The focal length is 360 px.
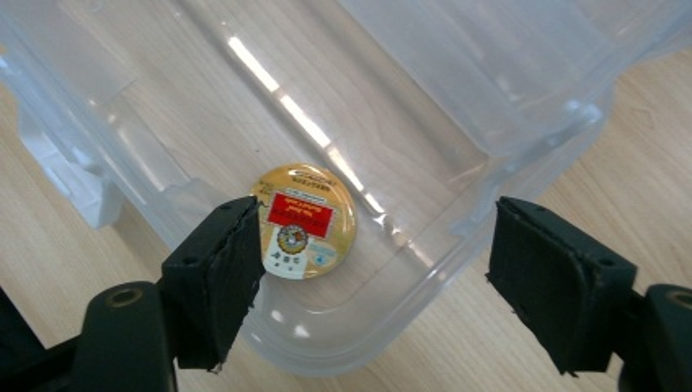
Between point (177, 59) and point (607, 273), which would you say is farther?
point (177, 59)

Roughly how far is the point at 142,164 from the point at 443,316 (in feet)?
0.738

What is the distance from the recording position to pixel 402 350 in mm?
228

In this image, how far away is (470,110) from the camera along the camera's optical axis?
255 mm

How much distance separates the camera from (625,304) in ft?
0.215

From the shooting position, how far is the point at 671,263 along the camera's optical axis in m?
0.244

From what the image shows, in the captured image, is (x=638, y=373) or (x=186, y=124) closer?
(x=638, y=373)

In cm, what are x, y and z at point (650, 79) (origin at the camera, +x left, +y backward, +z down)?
(-23.0, -26.6, -8.8)

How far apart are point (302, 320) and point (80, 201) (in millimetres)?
141

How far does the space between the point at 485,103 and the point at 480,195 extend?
68 mm

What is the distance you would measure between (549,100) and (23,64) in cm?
30.5

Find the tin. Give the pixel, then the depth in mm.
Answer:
(304,222), 211 mm

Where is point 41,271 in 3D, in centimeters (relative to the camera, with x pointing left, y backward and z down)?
(19.4, -22.5, 4.9)

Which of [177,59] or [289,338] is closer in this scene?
[289,338]

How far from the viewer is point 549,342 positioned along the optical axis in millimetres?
76

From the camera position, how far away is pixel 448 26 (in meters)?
0.265

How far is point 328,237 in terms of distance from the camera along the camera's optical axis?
0.685ft

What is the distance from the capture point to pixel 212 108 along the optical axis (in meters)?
0.247
